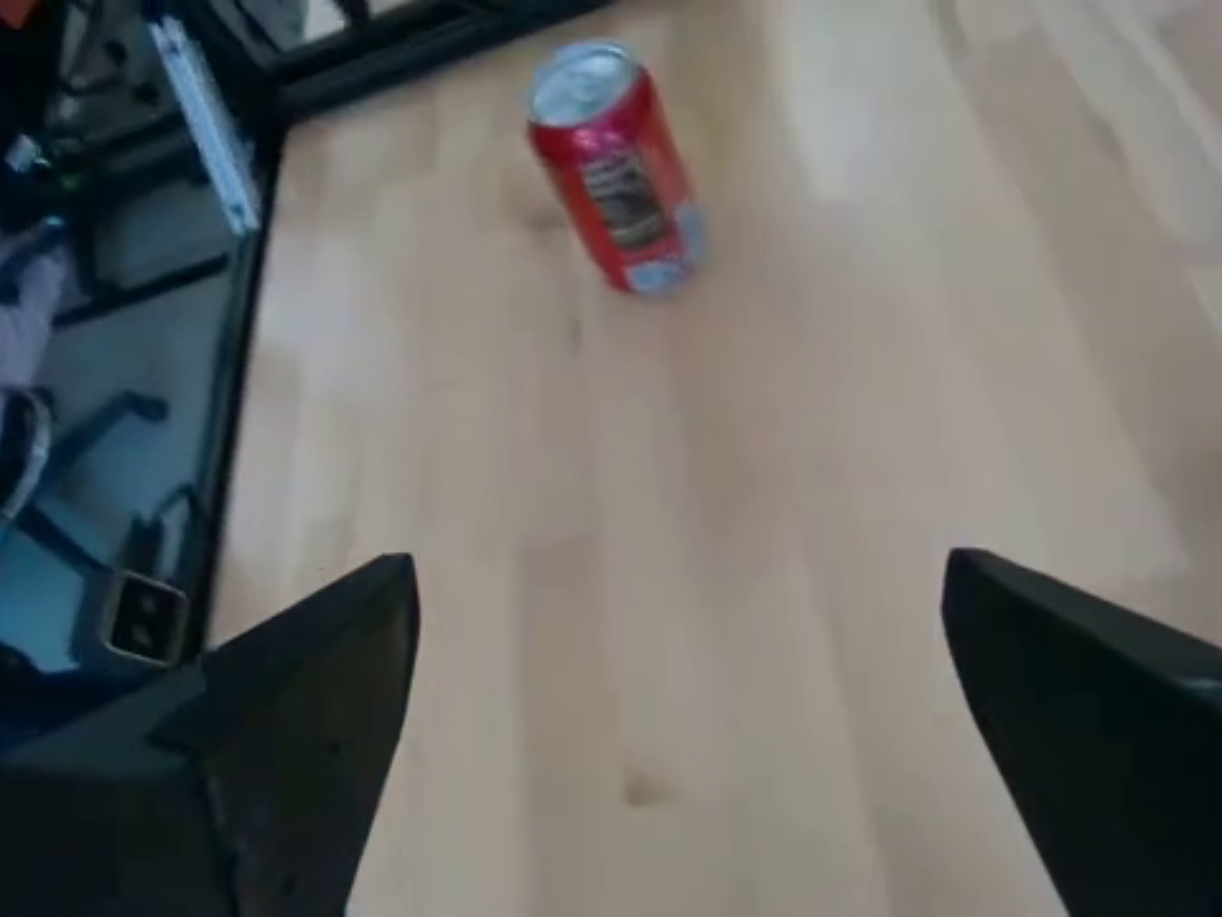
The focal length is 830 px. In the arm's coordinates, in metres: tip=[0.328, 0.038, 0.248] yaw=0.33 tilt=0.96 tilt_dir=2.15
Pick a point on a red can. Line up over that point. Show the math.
Red can: at (614, 166)
Where the gripper would land: (856, 839)
Offset right in the picture ≈ -0.060 m
Offset up in the picture ≈ 0.278 m
Picture right, in the arm's axes = (cos(yaw), sin(yaw)) = (cos(0.33), sin(0.33)) = (0.946, 0.324)
Picture up, in the arm's axes = (-sin(yaw), cos(yaw)) = (-0.324, 0.946)
Move = offset right × picture right + offset up × picture up = -0.060 × (0.946, 0.324) + 0.278 × (-0.324, 0.946) = (-0.147, 0.244) m
New position = tip + move = (0.328, 0.038) + (-0.147, 0.244) = (0.181, 0.282) m
Distance to move = √((-0.147)² + 0.244²) = 0.285 m
Lined up to begin with (within 0.02 m)? 0.285 ≥ 0.02, so no
